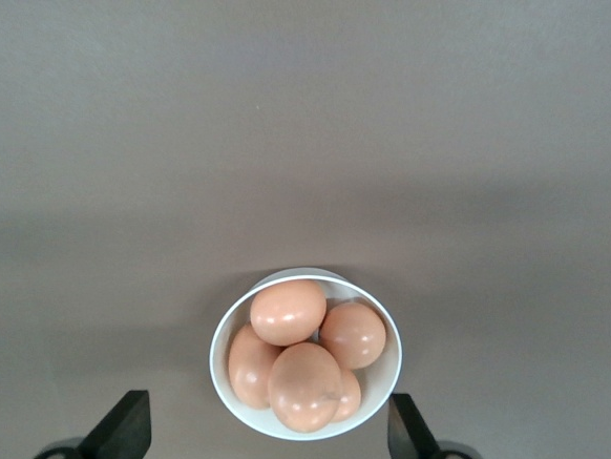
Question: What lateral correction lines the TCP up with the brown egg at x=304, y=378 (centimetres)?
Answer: 1.4 centimetres right.

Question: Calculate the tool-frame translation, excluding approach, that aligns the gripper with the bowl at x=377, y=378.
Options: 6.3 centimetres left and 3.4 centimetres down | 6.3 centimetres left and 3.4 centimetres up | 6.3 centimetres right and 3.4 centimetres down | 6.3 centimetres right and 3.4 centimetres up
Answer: 6.3 centimetres right and 3.4 centimetres down

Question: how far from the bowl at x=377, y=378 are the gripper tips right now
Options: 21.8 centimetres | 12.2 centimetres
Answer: 12.2 centimetres

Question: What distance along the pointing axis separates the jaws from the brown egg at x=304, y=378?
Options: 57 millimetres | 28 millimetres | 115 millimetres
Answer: 57 millimetres

